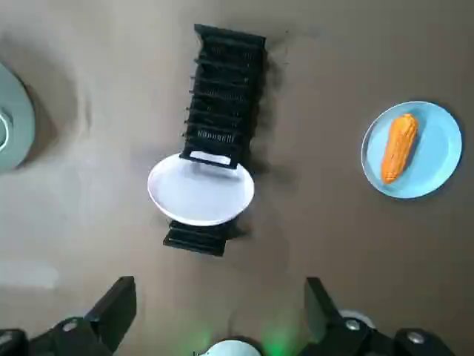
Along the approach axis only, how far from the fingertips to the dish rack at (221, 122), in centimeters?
39.4

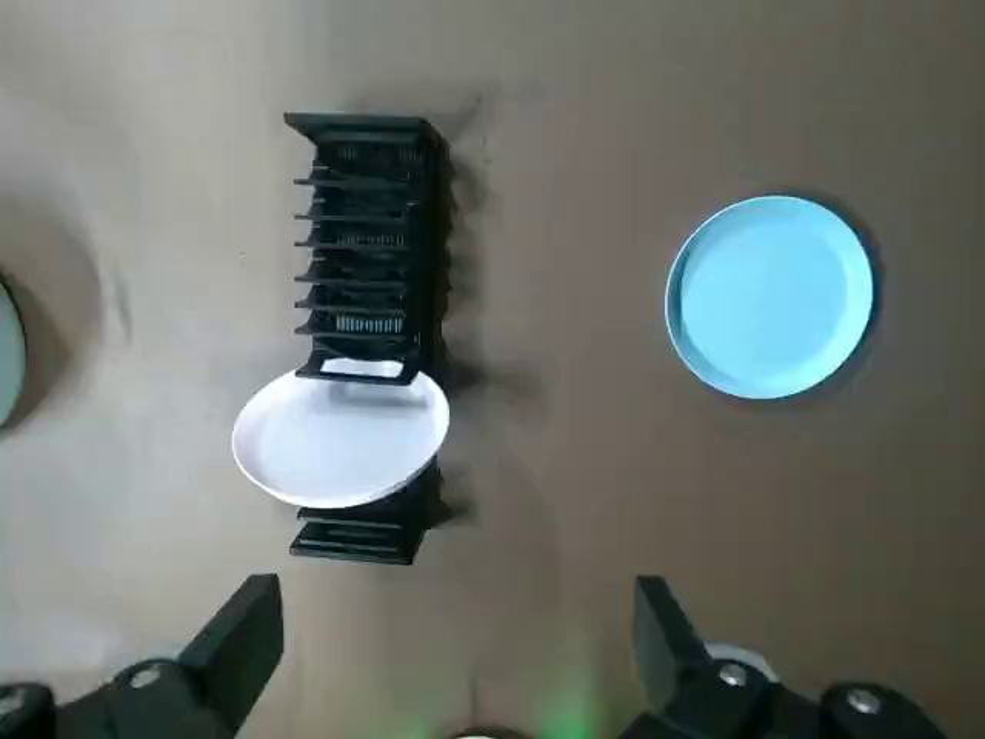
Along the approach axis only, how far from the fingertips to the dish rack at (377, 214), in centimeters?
40.2

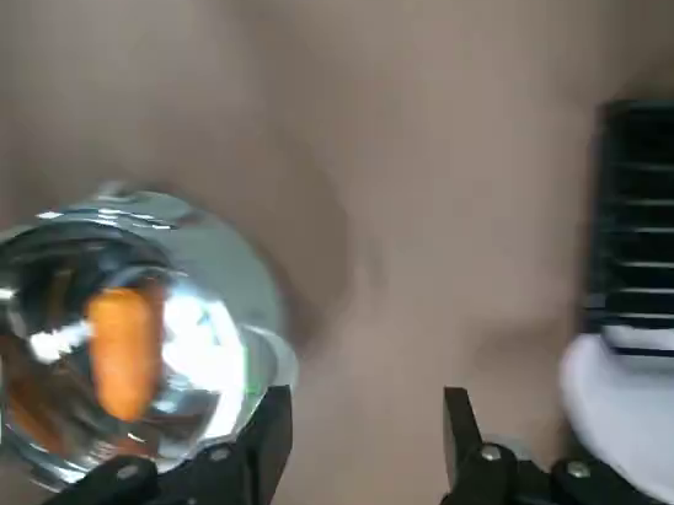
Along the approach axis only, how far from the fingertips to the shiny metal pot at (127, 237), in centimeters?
22.4

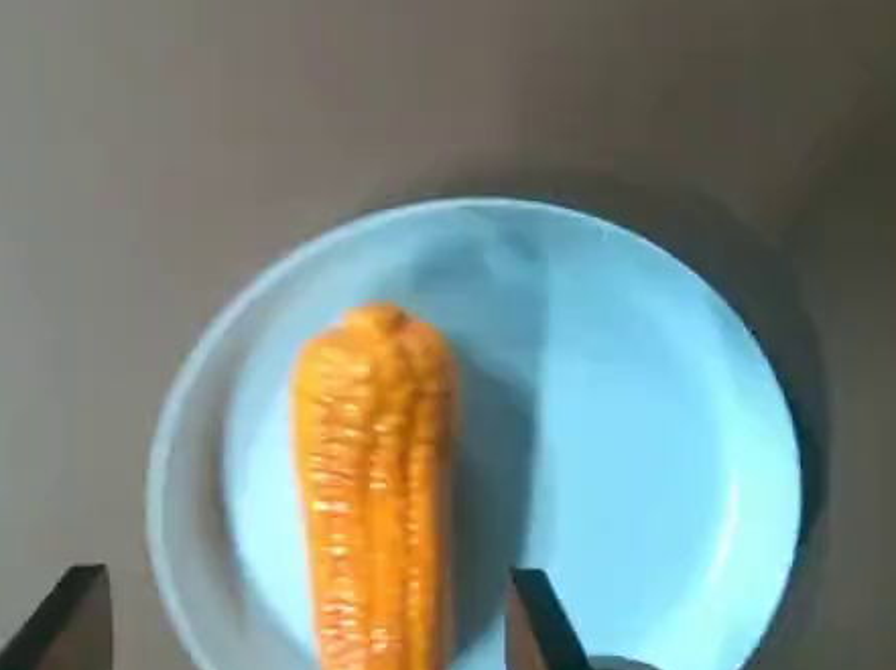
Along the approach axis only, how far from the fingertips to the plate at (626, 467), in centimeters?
8.0

